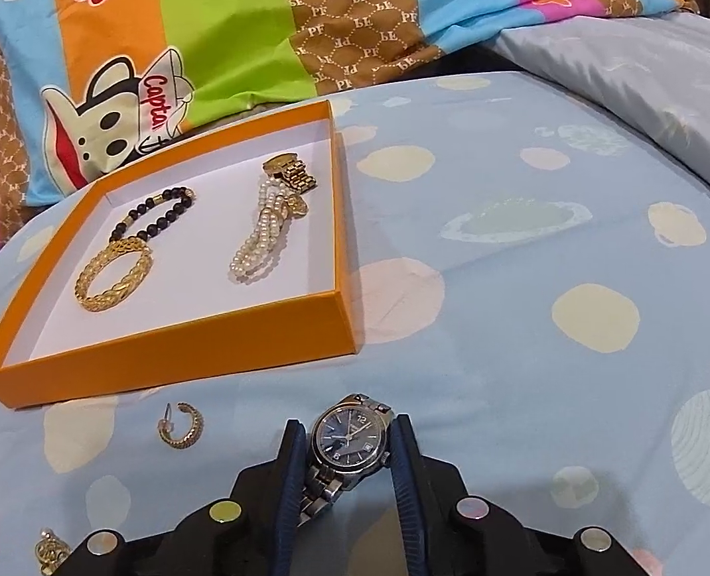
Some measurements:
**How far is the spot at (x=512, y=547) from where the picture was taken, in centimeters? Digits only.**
6.1

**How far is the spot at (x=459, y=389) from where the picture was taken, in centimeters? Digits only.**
13.0

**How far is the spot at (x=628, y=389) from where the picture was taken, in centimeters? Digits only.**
11.3

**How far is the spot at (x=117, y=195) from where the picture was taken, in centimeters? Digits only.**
30.9

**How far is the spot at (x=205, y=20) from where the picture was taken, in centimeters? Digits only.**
38.3

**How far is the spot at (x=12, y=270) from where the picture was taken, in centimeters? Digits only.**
30.8

